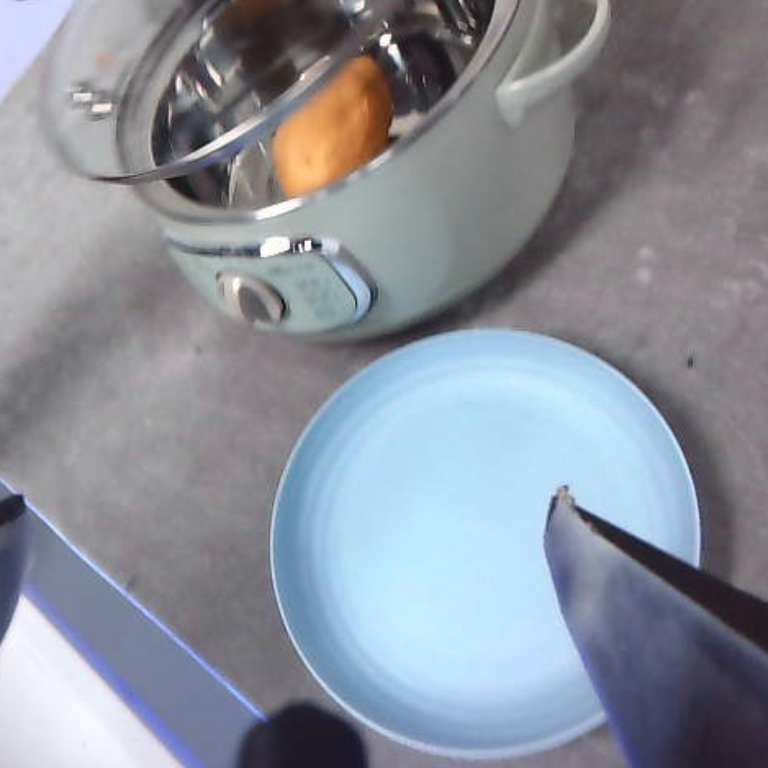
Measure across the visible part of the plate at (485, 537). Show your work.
Physical size ≈ 20.2 cm
Opposite edges: (364, 724), (589, 353)
Size in the image = sqrt((589 - 364)^2 + (724 - 353)^2) = 434 px
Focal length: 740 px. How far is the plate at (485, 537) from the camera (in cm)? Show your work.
Depth = focal length * physical size / size in the image = 740 * 20.2 / 434 = 34.4 cm
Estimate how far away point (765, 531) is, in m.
0.311
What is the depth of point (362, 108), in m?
0.403
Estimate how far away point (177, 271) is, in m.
0.564
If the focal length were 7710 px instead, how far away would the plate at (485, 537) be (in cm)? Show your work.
Depth = focal length * physical size / size in the image = 7710 * 20.2 / 434 = 358.9 cm
